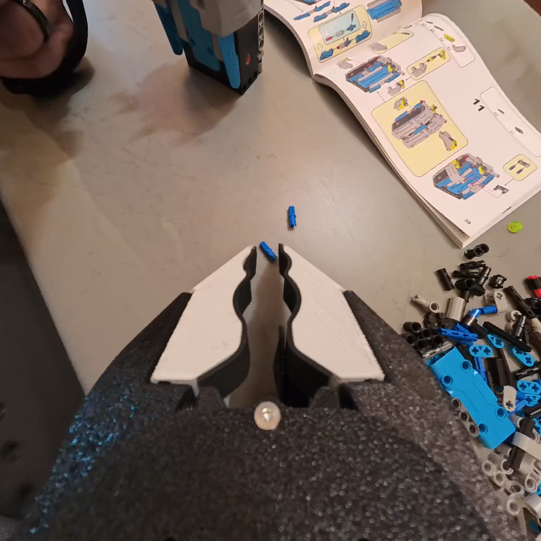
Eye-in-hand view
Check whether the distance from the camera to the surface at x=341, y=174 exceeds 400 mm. No
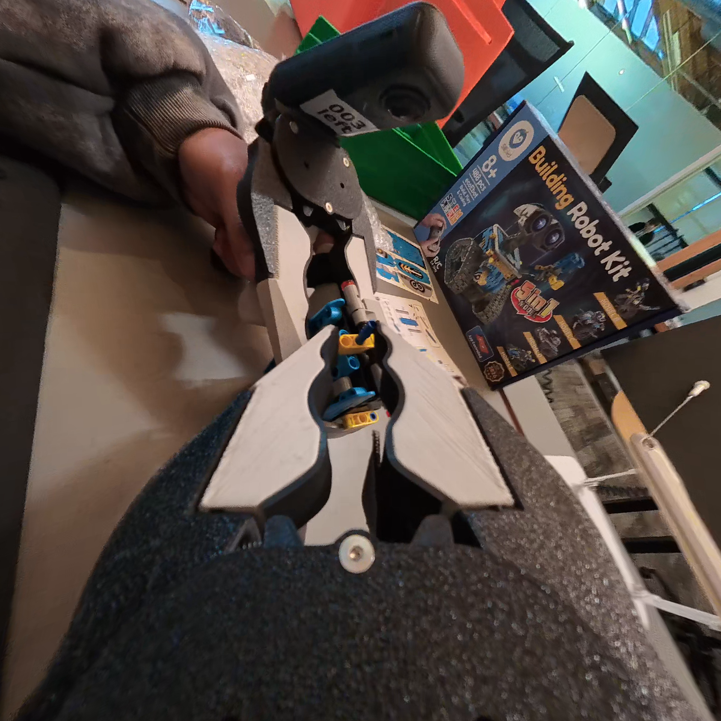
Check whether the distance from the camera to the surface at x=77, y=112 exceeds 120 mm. Yes
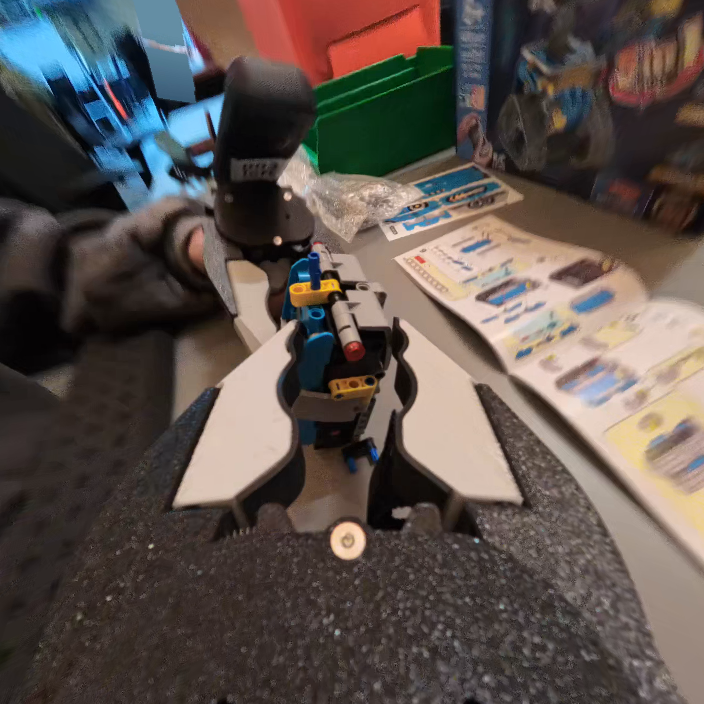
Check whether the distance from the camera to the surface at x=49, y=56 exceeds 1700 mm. Yes
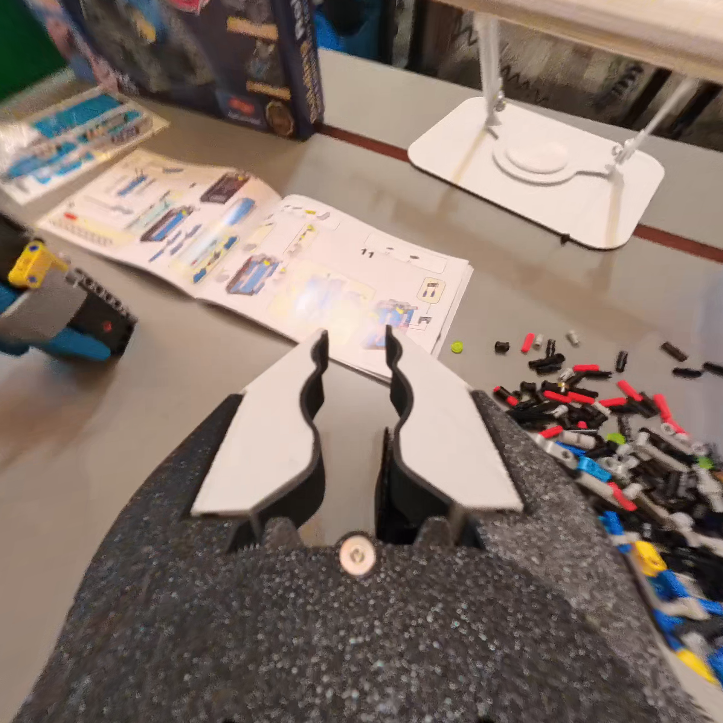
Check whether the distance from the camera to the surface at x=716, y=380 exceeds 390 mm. No
